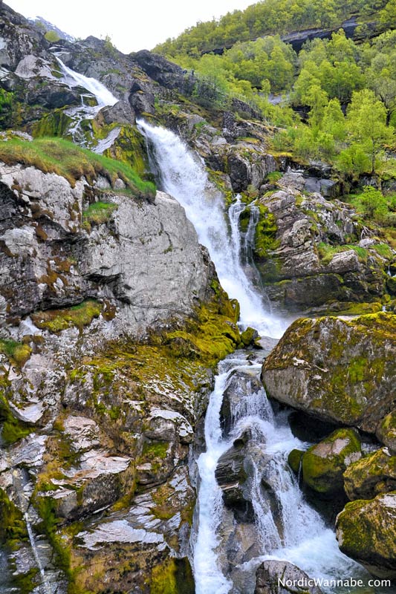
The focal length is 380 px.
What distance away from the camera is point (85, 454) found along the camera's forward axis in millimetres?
9398

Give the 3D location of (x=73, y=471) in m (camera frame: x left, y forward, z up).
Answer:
(2.94, 8.84, -4.10)

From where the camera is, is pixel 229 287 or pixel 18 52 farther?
pixel 18 52

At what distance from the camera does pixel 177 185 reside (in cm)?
3095

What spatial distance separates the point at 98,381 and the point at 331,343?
23.9 feet

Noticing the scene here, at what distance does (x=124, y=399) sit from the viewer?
425 inches

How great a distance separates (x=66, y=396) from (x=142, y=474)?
3.08 m

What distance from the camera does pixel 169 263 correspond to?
1719cm

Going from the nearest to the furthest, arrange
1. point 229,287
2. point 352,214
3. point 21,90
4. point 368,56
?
point 229,287 < point 352,214 < point 21,90 < point 368,56

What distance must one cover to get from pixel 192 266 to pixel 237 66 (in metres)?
71.4

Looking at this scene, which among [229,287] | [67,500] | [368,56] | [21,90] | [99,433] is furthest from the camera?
[368,56]

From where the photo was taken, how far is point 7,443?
890 cm

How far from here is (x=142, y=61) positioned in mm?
59094

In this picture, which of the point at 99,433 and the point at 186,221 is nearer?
the point at 99,433

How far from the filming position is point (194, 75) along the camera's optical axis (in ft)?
189

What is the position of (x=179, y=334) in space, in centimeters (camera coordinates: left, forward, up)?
(78, 1570, -157)

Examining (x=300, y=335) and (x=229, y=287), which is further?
(x=229, y=287)

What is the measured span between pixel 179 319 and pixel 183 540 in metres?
8.94

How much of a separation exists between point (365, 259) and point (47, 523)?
2295 cm

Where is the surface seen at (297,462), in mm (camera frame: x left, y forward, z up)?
(-2918, 11008, -4867)

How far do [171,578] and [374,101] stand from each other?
202ft

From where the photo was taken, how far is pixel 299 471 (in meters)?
10.9

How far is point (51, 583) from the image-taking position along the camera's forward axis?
734 centimetres
